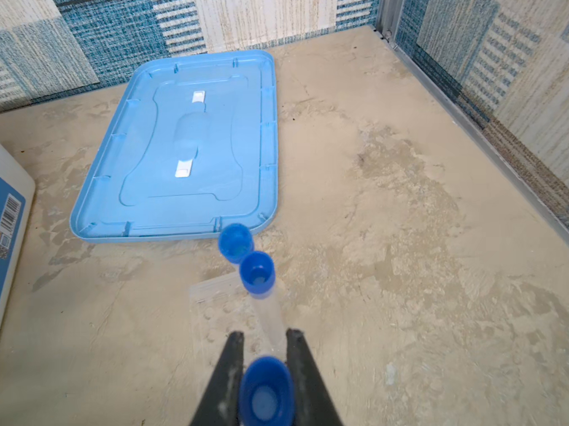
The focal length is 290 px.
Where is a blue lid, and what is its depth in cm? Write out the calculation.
Position in the image: (184, 169)
Endpoints: (98, 150), (276, 141)
Size in pixels = sqrt((276 - 98)^2 + (150 - 141)^2) = 178 px
Actual size: about 24.9 cm
Depth = focal length * actual size / size in pixels = 290 * 24.9 / 178 = 40.6 cm
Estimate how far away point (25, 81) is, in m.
0.51
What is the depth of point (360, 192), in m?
0.33
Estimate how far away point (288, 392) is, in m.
0.07
